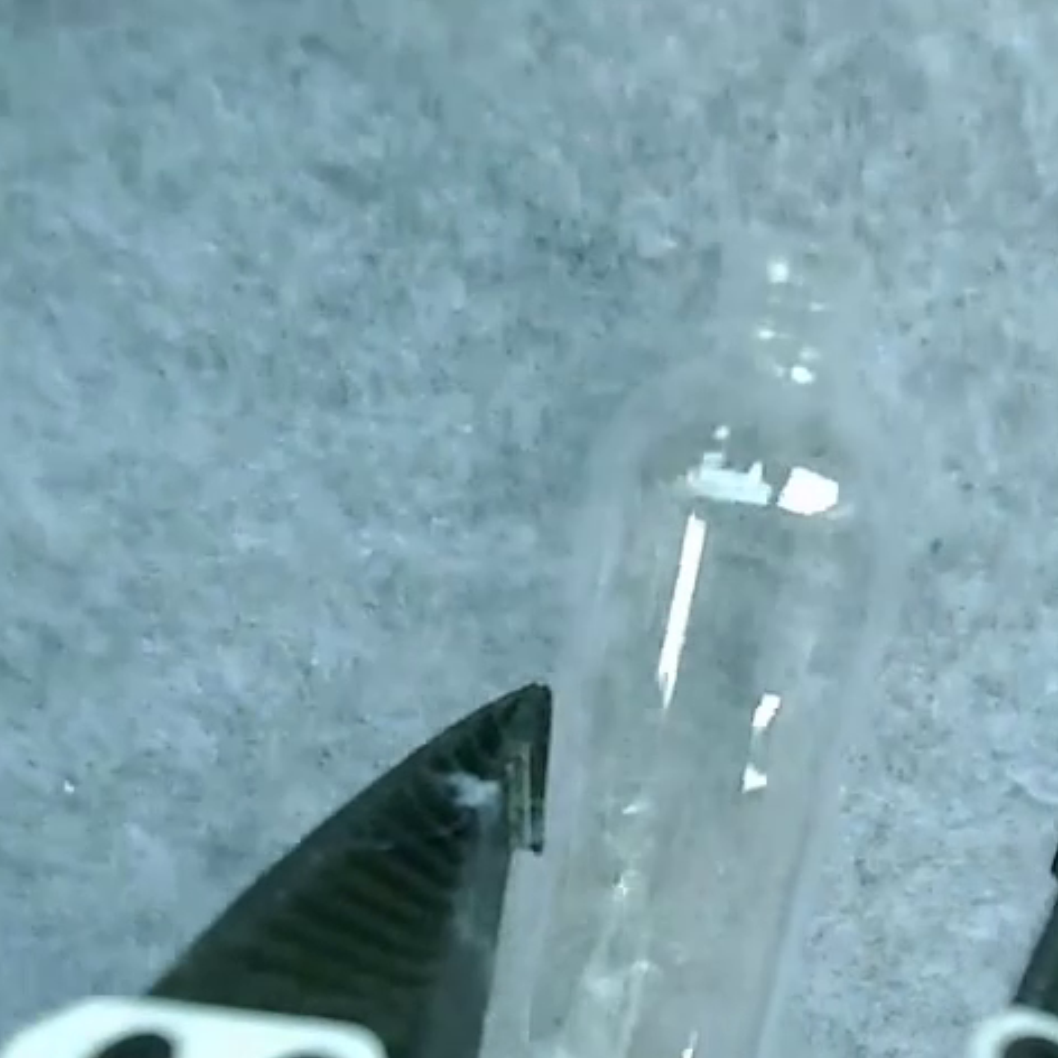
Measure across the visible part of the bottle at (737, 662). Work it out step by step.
Real span ≈ 4.7 cm
Edge pixels: (570, 634), (866, 685)
Apparent span = sqrt((866 - 570)^2 + (685 - 634)^2) = 300 px
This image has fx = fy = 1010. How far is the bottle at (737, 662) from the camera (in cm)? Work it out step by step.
Depth = focal length * real span / apparent span = 1010 * 4.7 / 300 = 15.8 cm
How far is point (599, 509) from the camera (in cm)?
14.8
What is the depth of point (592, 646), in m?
0.155
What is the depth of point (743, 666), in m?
0.157
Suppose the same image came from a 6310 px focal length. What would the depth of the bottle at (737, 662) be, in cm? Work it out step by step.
Depth = focal length * real span / apparent span = 6310 * 4.7 / 300 = 98.9 cm
